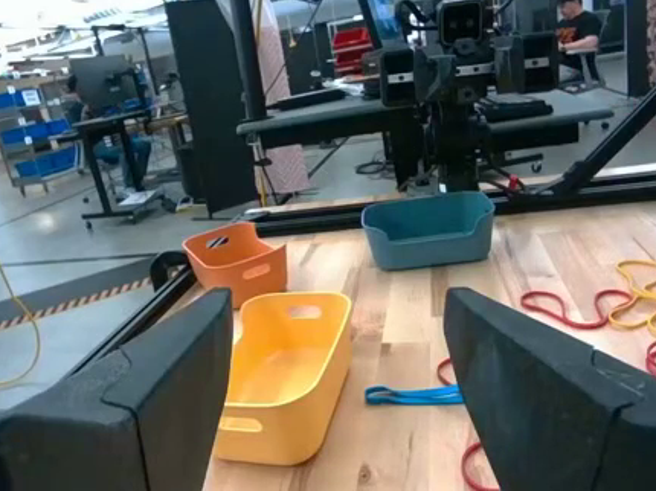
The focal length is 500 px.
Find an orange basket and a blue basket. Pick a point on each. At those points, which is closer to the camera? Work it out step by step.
Orange basket: at (228, 270), depth ≈ 55.3 cm
Blue basket: at (432, 218), depth ≈ 65.5 cm
Compare the depths: 55.3 < 65.5
Closer to the camera: orange basket
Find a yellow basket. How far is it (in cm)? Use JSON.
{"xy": [293, 348], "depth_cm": 45.8}
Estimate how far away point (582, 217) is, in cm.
64.4
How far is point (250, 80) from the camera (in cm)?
119.0
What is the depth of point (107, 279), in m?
3.288
